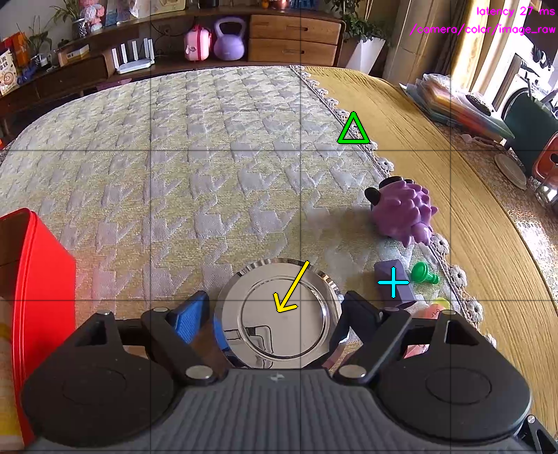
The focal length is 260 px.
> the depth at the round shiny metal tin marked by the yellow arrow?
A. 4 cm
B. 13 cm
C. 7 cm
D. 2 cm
B
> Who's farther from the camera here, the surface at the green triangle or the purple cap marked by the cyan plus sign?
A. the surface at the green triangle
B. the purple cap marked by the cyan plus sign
A
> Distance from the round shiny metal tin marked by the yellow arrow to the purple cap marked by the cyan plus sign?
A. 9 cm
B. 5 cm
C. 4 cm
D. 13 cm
A
